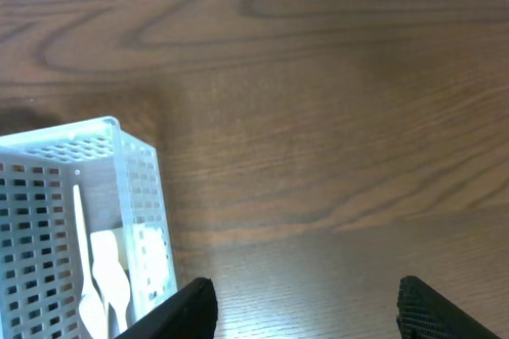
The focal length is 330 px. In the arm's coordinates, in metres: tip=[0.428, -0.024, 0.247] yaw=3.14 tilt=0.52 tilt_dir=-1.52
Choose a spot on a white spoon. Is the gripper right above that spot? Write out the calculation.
White spoon: pixel (91, 309)
Where the gripper would land: (309, 238)
Error right in the image ≈ -0.226 m
Error up in the image ≈ -0.075 m
Image right, in the arm's axes = (cos(yaw), sin(yaw)) = (cos(3.14), sin(3.14)) = (-1.000, 0.002)
Image up, in the arm's axes = (-sin(yaw), cos(yaw)) = (-0.002, -1.000)
Move = error right × image right + error up × image up = -0.226 × (-1.000, 0.002) + (-0.075) × (-0.002, -1.000) = (0.226, 0.075) m
New position = tip + move = (0.428, -0.024) + (0.226, 0.075) = (0.654, 0.051) m
Distance to move = √(0.226² + 0.075²) = 0.238 m
Lined up (within 0.02 m)? 0.238 ≥ 0.02, so no
